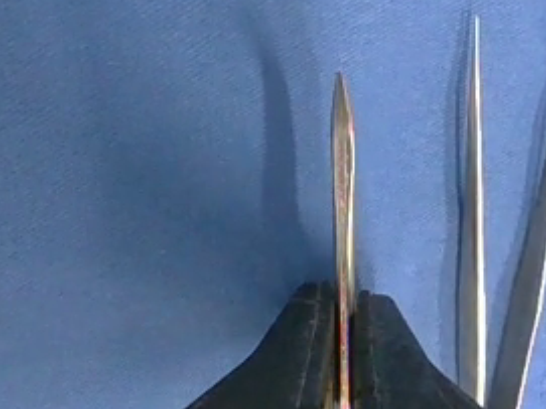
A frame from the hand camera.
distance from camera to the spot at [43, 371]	140 mm
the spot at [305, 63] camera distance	126 mm
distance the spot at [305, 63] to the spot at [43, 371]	63 mm
